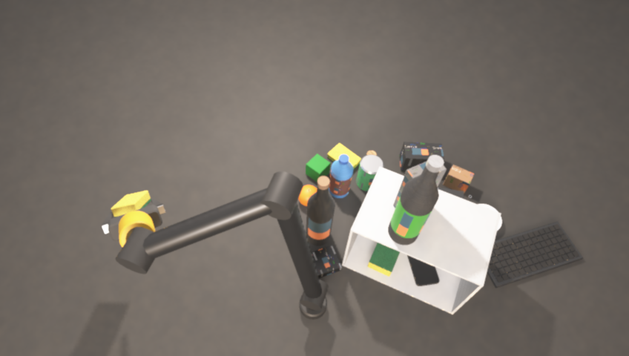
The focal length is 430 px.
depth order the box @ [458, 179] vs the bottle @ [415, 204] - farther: The box
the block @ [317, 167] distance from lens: 139cm
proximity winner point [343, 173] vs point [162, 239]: Point [162, 239]
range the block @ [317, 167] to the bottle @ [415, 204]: 53cm
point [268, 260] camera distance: 127cm
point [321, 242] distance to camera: 128cm
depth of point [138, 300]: 119cm
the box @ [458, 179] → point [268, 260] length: 65cm
